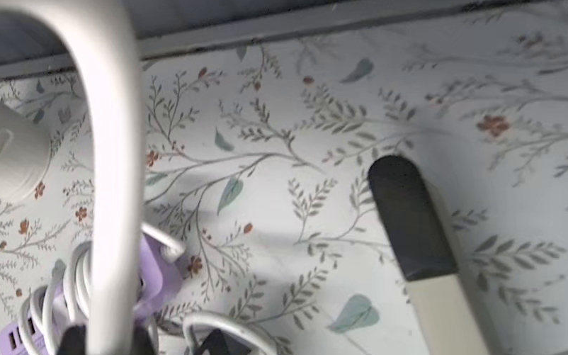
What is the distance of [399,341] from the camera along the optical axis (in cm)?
33.8

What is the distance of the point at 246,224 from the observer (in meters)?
0.392

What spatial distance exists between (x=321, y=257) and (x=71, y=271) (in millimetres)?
178

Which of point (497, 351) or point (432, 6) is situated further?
point (432, 6)

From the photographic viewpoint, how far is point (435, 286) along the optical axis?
294mm

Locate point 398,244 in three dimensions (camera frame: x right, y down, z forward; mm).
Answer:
(54, 30, 301)

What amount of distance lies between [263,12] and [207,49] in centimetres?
6.3

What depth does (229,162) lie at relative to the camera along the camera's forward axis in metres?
0.415

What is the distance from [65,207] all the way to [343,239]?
27.0 centimetres

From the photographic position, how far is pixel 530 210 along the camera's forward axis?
341mm

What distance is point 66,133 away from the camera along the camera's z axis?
19.56 inches

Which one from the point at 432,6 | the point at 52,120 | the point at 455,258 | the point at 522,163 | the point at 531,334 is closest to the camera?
the point at 455,258

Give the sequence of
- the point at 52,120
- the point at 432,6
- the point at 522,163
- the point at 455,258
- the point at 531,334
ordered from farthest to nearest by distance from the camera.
1. the point at 52,120
2. the point at 432,6
3. the point at 522,163
4. the point at 531,334
5. the point at 455,258

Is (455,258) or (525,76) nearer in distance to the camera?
(455,258)

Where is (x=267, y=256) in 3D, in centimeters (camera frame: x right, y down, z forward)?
(-1.6, 5.2, 37.8)

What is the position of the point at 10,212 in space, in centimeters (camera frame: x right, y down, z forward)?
(-30.0, 4.5, 48.5)

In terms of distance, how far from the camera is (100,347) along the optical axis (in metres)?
0.078

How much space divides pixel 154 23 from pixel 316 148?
0.234 metres

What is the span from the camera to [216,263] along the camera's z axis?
1.278 feet

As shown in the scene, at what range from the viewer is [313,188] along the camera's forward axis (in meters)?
0.385

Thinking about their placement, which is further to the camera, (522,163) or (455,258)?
(522,163)

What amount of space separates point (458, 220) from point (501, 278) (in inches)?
1.35

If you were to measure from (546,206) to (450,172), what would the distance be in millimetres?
47
